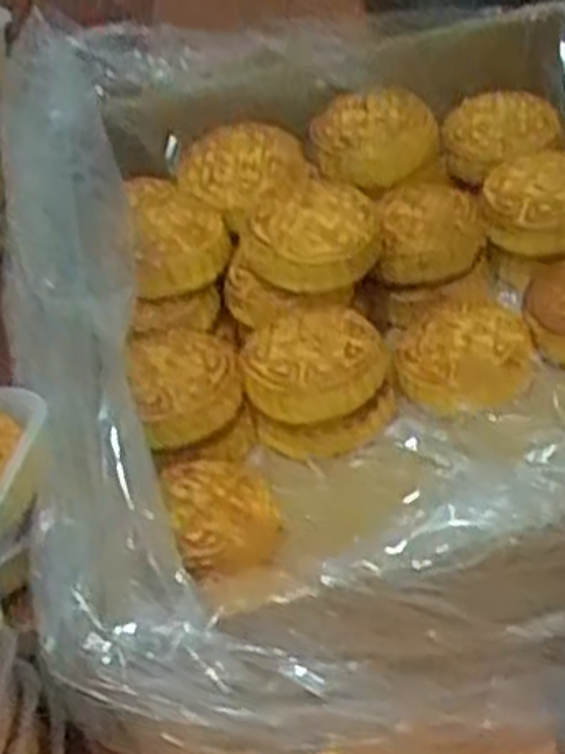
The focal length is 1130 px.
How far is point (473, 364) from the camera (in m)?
0.565
